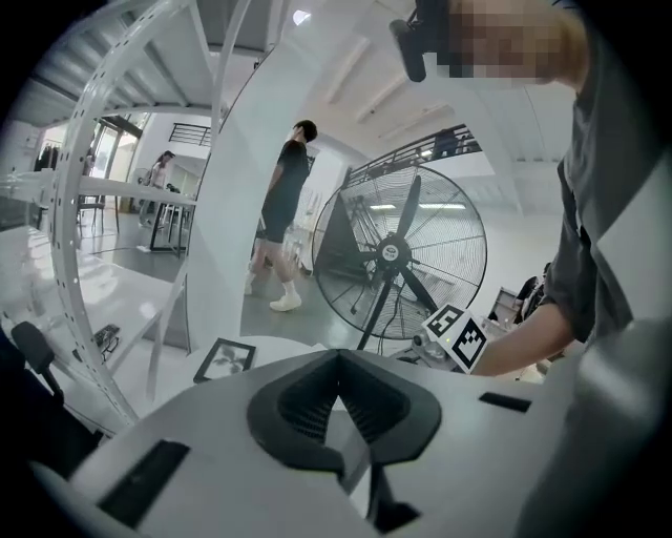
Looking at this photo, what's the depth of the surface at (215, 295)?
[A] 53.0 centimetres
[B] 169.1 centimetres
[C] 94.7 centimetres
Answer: [A]
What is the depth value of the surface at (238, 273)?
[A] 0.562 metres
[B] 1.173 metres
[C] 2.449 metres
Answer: [A]
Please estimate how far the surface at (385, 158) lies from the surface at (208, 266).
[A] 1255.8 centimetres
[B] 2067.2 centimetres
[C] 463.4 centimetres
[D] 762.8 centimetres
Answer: [C]
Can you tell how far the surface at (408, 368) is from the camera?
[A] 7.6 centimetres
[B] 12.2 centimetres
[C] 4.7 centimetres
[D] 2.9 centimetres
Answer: [A]
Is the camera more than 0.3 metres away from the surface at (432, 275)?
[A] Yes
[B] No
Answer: [A]
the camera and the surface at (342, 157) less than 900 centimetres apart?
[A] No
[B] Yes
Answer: [B]
